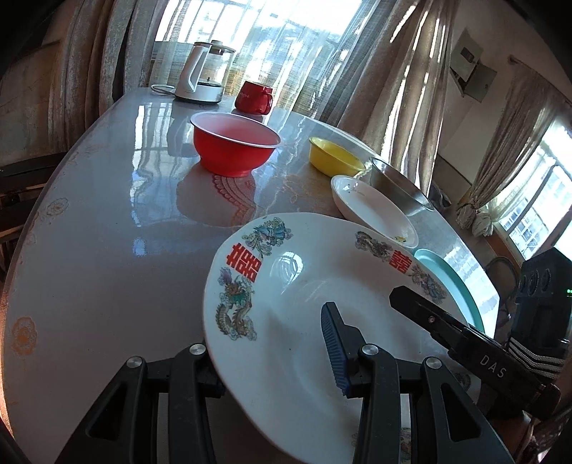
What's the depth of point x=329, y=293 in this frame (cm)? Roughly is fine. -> Looks like 16 centimeters.
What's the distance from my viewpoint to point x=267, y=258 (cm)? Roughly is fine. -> It's about 14 centimeters away.
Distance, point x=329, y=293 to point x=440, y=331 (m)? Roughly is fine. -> 0.08 meters
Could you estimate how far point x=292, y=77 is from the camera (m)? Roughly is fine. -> That's 0.86 meters.
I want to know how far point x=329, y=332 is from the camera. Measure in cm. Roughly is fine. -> About 10 centimeters.
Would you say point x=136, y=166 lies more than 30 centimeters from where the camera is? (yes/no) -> No.
